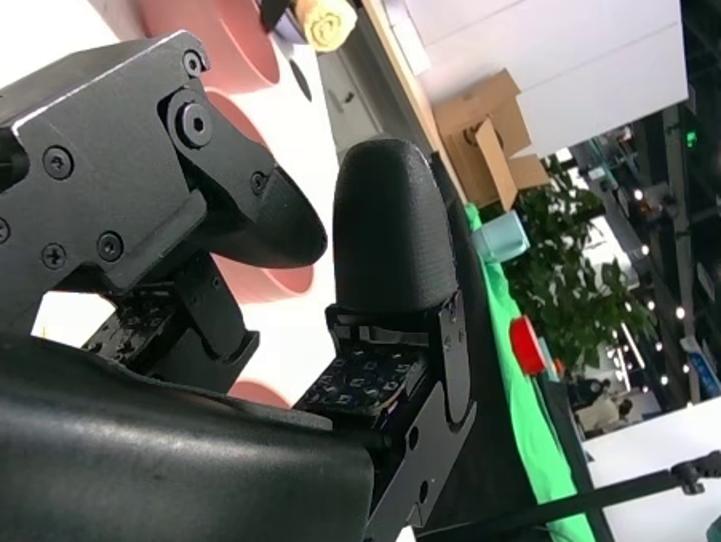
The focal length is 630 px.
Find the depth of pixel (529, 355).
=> 1.044 metres
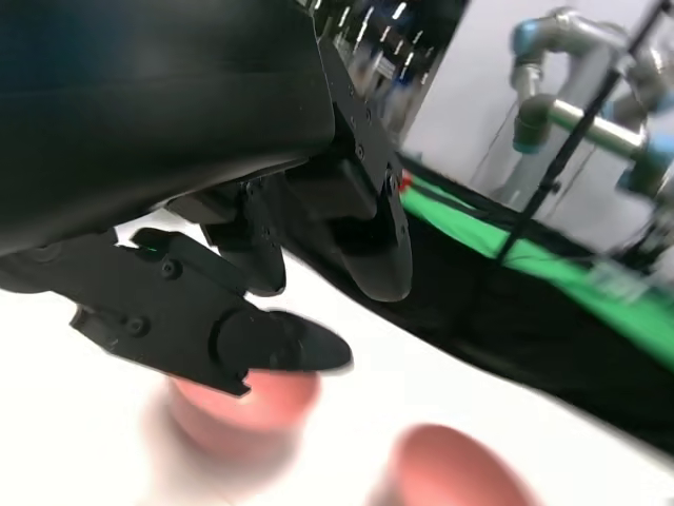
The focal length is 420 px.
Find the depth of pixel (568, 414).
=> 0.561 metres
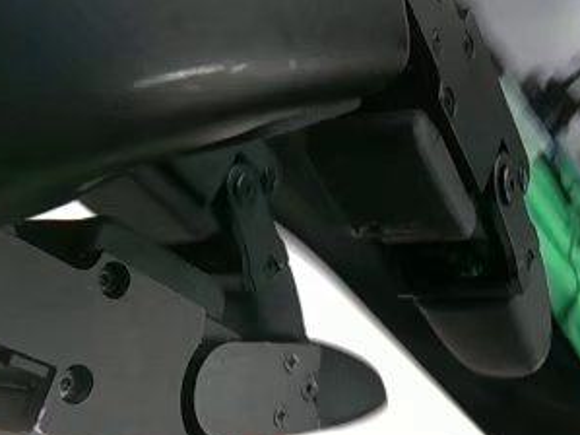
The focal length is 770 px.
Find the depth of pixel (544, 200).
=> 1.054 metres
